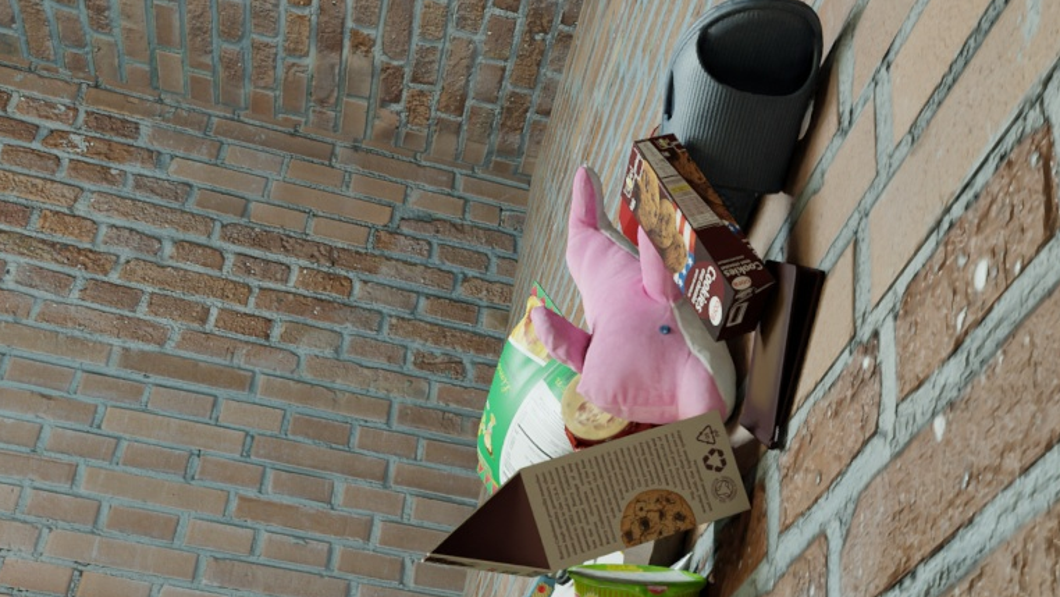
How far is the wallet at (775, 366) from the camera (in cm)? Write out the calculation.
Edge pixels: (798, 264), (757, 442)
Physical span ≈ 11.8 cm
Span in the image = √((798 - 757)² + (442 - 264)²) = 183 px
Focal length ≈ 1280 px
Depth = focal length × physical span / span in the image = 1280 × 11.8 / 183 = 82.5 cm
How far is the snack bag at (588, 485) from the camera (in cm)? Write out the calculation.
Edge pixels: (425, 559), (734, 456)
Physical span ≈ 21.8 cm
Span in the image = √((734 - 425)² + (559 - 456)²) = 326 px
Depth = focal length × physical span / span in the image = 1280 × 21.8 / 326 = 85.6 cm
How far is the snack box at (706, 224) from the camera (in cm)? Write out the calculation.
Edge pixels: (630, 153), (755, 328)
Physical span ≈ 14.5 cm
Span in the image = √((755 - 630)² + (328 - 153)²) = 215 px
Depth = focal length × physical span / span in the image = 1280 × 14.5 / 215 = 86.3 cm
